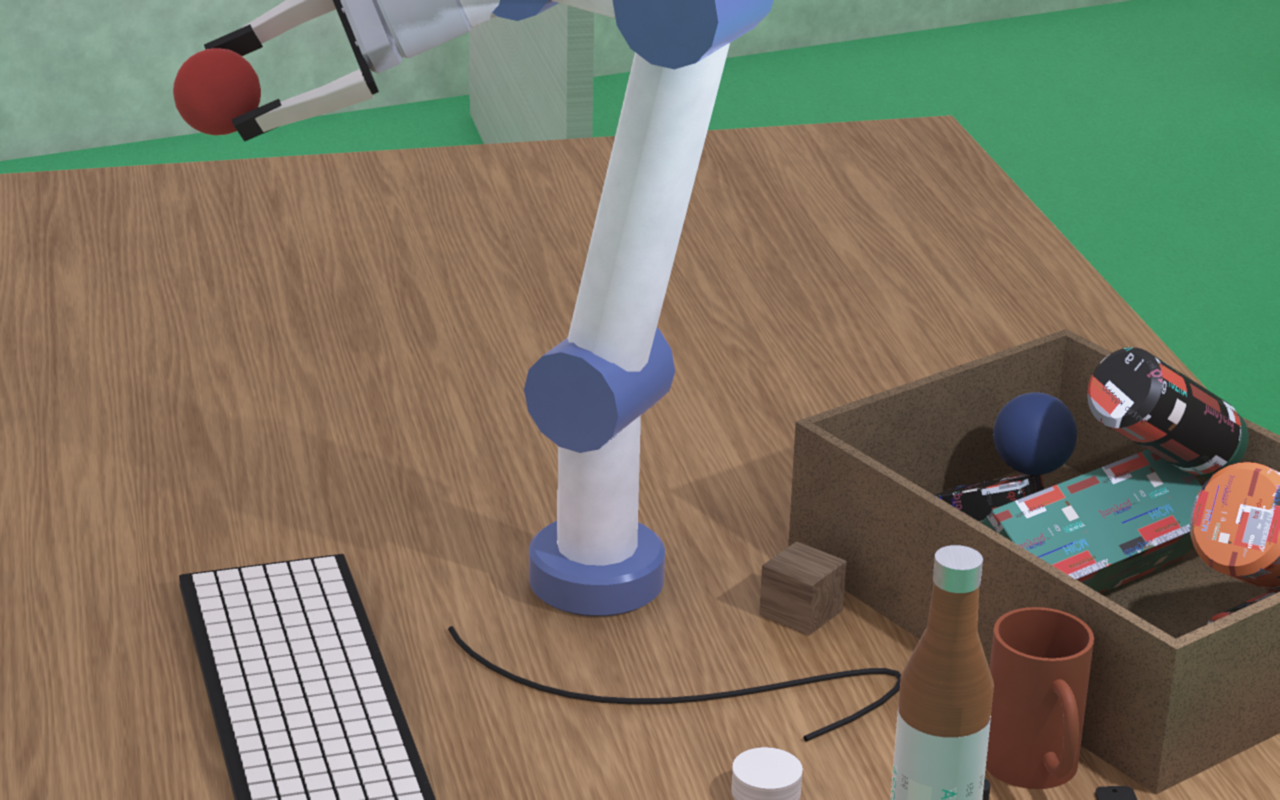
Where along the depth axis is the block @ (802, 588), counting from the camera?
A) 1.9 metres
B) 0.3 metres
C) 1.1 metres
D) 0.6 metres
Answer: A
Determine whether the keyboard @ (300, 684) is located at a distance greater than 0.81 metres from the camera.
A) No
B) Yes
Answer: B
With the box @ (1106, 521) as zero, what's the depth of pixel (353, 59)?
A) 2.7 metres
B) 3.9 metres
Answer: A
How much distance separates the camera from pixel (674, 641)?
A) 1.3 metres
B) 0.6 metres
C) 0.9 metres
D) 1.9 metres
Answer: D
